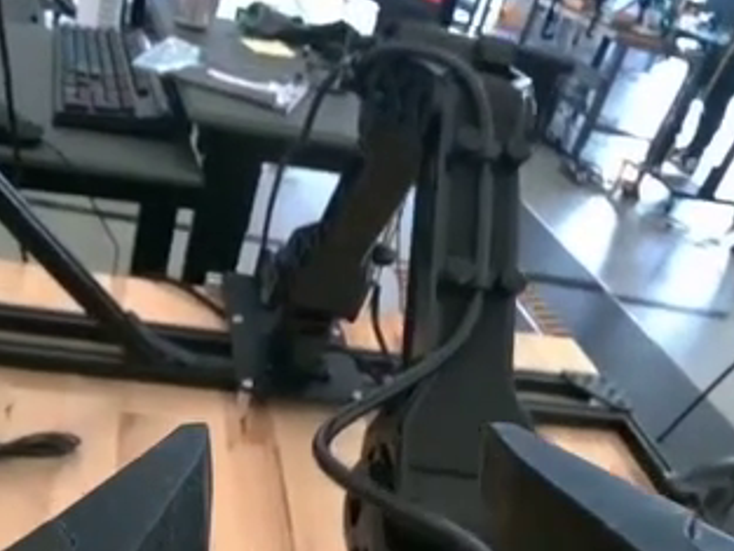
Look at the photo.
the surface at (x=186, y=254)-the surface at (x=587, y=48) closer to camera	The surface at (x=186, y=254)
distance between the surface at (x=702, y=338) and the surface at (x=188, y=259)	291 cm
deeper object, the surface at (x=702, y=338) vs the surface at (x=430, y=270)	The surface at (x=702, y=338)
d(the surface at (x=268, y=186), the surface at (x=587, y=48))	478 cm
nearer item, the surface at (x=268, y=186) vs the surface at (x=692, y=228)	The surface at (x=268, y=186)
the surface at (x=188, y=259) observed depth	103 cm
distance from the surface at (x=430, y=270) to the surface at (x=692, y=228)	487 cm
